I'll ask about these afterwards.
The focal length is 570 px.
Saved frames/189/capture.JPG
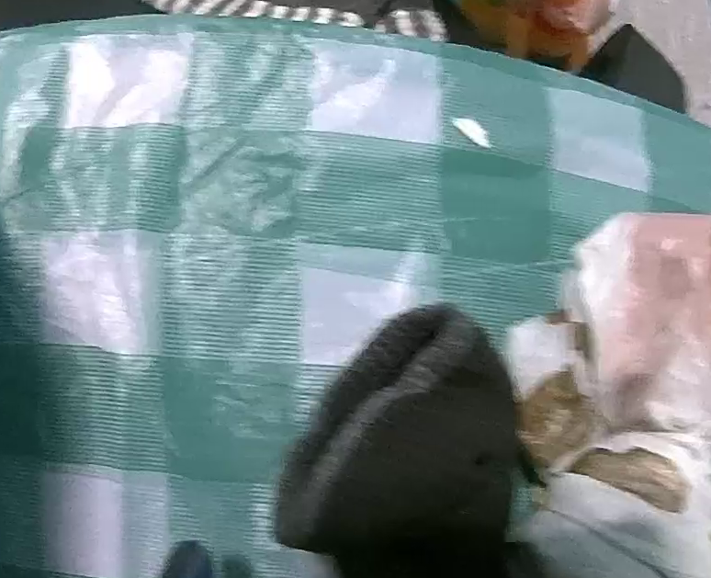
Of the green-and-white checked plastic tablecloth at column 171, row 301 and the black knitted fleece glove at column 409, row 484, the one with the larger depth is the green-and-white checked plastic tablecloth.
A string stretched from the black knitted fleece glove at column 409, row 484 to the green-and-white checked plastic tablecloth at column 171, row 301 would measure 8 centimetres.
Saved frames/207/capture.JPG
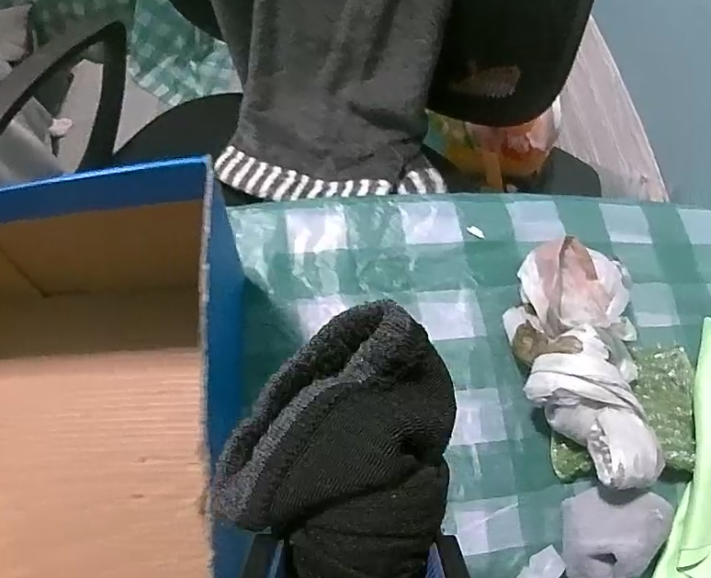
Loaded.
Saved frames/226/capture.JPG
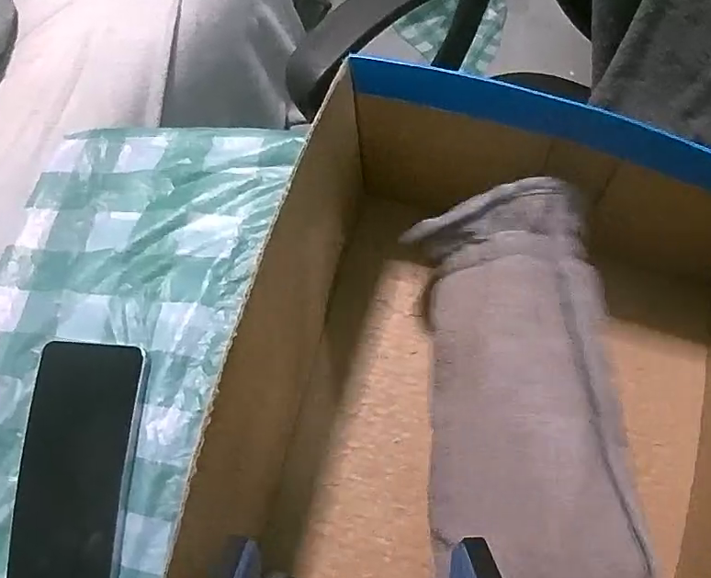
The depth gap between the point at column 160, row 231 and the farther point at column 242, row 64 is 68 centimetres.
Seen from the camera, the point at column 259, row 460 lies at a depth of 24 centimetres.
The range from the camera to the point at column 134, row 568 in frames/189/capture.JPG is 12 centimetres.
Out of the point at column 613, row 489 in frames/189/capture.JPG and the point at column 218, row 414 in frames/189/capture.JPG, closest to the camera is the point at column 613, row 489 in frames/189/capture.JPG.
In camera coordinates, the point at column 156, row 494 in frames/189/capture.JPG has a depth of 13 centimetres.
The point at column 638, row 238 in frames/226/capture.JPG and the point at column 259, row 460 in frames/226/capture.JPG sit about 23 centimetres from each other.
